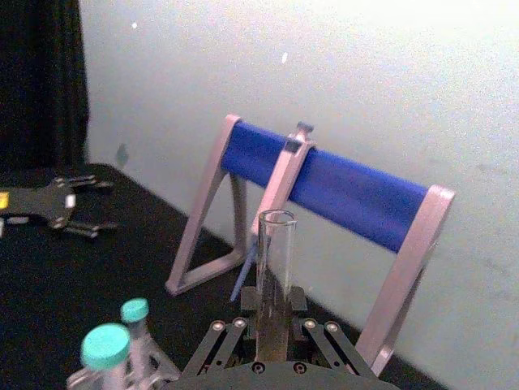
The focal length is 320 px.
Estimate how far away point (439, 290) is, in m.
0.406
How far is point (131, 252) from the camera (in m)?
0.569
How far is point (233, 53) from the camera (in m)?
0.557
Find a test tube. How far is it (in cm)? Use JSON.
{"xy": [105, 347], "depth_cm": 24.3}
